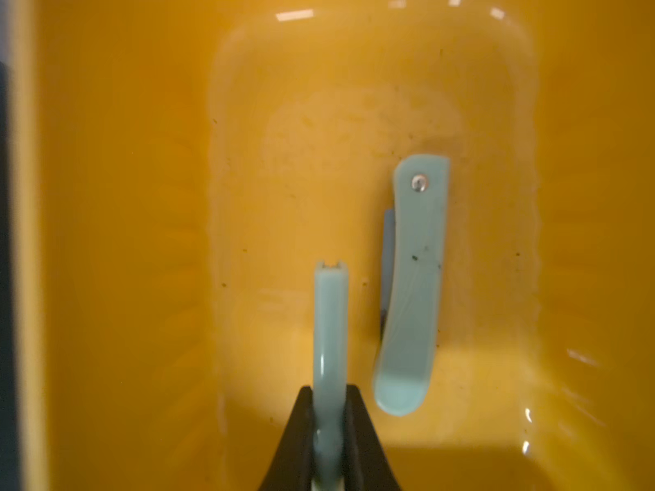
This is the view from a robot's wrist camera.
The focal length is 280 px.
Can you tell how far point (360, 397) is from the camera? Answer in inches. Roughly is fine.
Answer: The camera is 3 inches from point (360, 397).
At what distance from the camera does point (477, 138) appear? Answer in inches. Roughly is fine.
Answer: 4 inches or so.
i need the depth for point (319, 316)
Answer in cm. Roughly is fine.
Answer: It's 8 centimetres away.
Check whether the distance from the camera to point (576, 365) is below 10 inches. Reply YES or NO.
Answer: YES.
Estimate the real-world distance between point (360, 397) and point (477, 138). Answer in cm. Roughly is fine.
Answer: That's roughly 10 centimetres.
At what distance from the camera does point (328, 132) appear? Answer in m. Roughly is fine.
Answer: Close to 0.12 metres.
